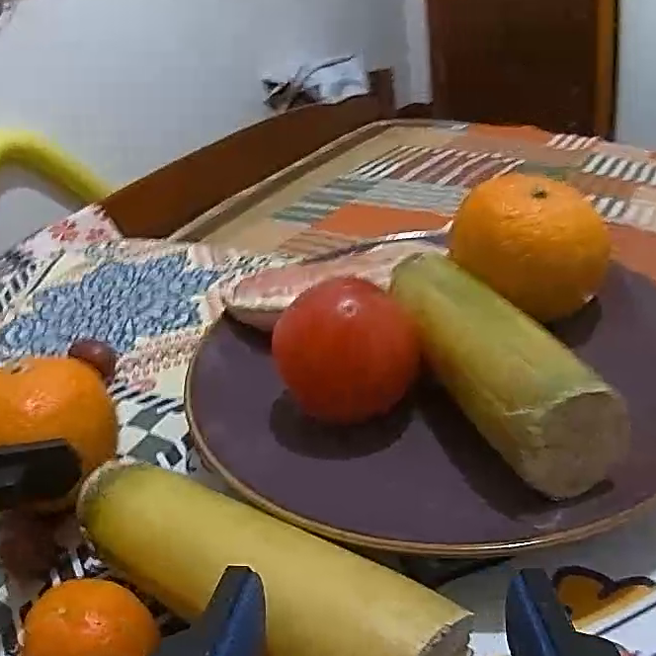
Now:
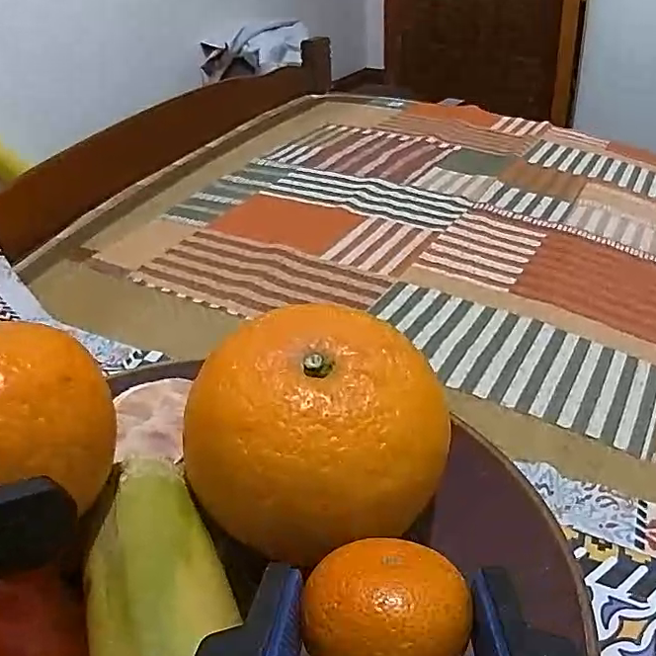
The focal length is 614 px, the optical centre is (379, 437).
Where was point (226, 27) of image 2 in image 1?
[286, 64]
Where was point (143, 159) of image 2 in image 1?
[241, 174]
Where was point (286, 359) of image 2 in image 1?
[519, 193]
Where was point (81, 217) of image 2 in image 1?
[189, 223]
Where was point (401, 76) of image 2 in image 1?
[448, 108]
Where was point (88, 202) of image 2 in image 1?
[195, 209]
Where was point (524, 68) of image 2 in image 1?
[564, 95]
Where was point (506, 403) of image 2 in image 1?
hidden
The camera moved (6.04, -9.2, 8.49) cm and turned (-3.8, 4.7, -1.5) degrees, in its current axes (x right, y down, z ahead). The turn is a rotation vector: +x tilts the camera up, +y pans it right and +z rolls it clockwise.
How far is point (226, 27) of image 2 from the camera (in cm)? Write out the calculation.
Same point in image 1: (286, 64)
Lens distortion: too large to triangulate
Depth by eye ~ 158.2 cm
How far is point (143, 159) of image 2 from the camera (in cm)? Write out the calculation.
Same point in image 1: (241, 174)
Lens distortion: too large to triangulate
Depth by eye ~ 81.0 cm
